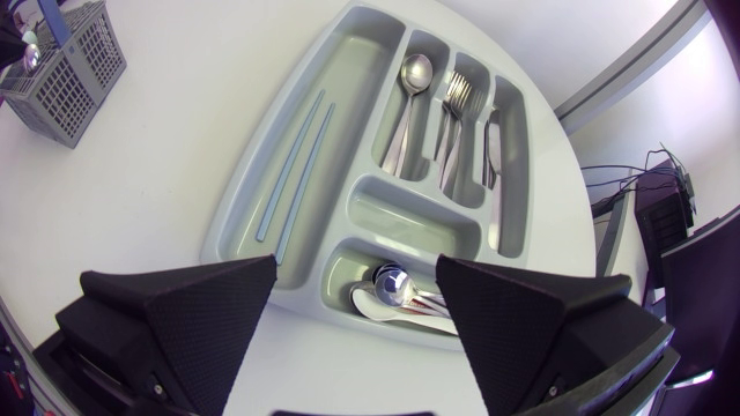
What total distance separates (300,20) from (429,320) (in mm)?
419

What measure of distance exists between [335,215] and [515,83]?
328mm

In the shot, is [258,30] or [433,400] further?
[258,30]

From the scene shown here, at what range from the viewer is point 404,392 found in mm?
194

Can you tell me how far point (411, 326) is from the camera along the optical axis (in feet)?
0.678

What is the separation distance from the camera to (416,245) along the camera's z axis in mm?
236

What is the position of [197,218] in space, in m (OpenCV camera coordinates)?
(-0.145, 0.022, 0.202)

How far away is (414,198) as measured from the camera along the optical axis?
0.219m

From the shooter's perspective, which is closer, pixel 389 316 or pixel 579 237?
pixel 389 316

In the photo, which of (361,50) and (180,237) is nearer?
(180,237)

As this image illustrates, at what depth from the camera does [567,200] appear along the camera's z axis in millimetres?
350

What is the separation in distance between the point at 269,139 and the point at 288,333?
0.542ft

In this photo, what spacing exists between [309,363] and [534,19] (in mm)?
801

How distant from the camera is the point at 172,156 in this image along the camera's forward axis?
213 millimetres

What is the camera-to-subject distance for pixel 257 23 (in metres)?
0.301

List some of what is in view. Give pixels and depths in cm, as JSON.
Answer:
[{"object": "tray", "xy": [422, 210], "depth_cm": 23.1}, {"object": "long spoon", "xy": [407, 104], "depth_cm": 30.1}, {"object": "knife", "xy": [491, 146], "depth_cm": 32.0}]

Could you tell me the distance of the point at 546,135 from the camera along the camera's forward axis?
392mm

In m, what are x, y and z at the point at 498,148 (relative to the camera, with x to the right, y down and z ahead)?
(0.192, -0.064, 0.323)
